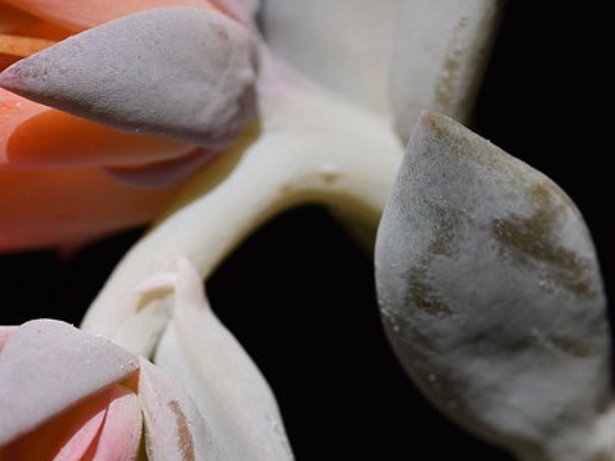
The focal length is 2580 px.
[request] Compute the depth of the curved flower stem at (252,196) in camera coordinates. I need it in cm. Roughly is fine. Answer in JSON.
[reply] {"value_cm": 8}
